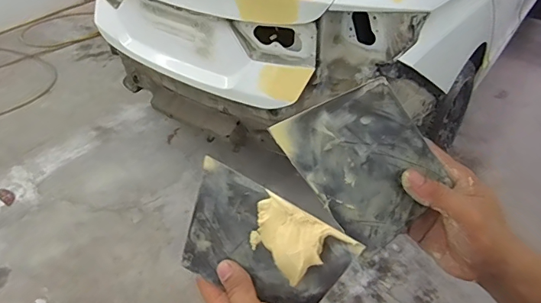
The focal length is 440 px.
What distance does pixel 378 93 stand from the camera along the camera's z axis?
336mm

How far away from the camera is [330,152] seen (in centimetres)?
35.6

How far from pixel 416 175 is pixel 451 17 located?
1.767 metres

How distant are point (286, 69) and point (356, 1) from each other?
30.0 centimetres

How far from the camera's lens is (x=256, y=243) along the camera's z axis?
360mm

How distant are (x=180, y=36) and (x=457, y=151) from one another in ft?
5.372

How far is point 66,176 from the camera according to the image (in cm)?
238.0

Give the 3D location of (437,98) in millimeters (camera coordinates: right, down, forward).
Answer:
(667, -211, 1707)

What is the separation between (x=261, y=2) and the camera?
4.092ft

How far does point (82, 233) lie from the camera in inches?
81.78

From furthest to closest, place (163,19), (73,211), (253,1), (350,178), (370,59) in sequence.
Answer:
(73,211), (163,19), (370,59), (253,1), (350,178)

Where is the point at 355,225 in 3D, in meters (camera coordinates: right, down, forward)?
(0.074, 0.064, 0.373)

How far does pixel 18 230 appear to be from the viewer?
2065 mm

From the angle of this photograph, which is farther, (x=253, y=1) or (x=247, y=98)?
(x=247, y=98)

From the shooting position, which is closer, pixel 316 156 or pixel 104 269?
pixel 316 156

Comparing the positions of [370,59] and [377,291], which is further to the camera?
[377,291]

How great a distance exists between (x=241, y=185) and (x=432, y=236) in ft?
0.572

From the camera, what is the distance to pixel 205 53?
1.554 meters

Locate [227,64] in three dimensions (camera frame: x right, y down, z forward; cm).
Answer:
(-14.2, -28.8, 145.0)

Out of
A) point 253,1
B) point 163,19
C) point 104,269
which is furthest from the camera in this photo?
point 104,269

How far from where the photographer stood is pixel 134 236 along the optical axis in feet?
6.996

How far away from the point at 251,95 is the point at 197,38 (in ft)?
1.002

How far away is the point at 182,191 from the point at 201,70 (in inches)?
32.36
